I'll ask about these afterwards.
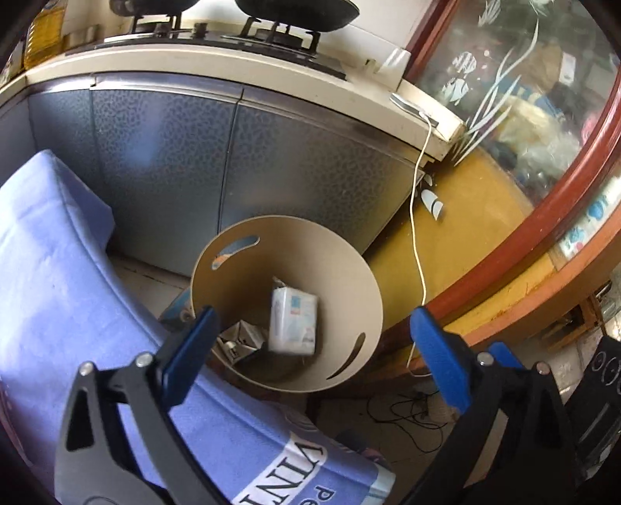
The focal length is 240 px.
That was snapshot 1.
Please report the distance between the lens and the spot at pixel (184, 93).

Depth: 30.6 cm.

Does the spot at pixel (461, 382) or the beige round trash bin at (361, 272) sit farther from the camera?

Probably the beige round trash bin at (361, 272).

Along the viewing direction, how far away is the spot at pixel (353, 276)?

The depth is 31.5 cm.

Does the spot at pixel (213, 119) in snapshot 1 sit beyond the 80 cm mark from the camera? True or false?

false

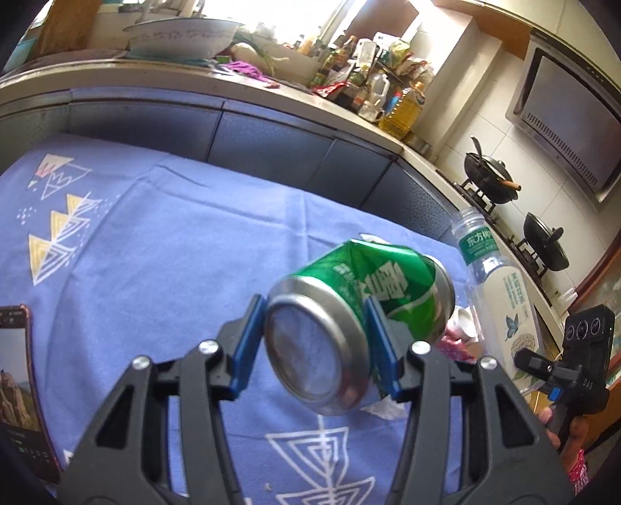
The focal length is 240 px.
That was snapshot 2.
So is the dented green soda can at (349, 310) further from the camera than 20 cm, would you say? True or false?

false

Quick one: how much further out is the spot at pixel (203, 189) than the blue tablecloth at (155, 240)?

Depth difference is 9.8 cm.

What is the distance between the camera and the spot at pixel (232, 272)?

Roughly 24.4 cm from the viewpoint.

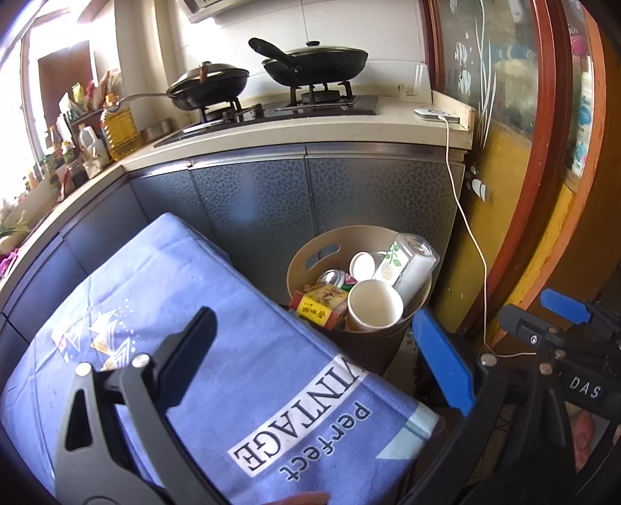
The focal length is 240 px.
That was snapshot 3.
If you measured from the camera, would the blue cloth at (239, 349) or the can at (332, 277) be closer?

The blue cloth, I think.

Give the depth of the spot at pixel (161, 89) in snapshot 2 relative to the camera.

Looks like 33.3 cm.

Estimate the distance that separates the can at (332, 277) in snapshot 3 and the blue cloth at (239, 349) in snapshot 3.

Roughly 21.3 cm.

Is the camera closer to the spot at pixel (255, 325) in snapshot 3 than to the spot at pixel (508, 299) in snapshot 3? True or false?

true

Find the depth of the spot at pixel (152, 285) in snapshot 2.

The spot at pixel (152, 285) in snapshot 2 sits about 18.4 cm away.

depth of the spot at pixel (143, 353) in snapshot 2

14.1 cm or so.

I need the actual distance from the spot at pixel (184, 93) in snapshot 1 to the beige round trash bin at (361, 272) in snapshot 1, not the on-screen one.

Around 41.0 cm, point to point.

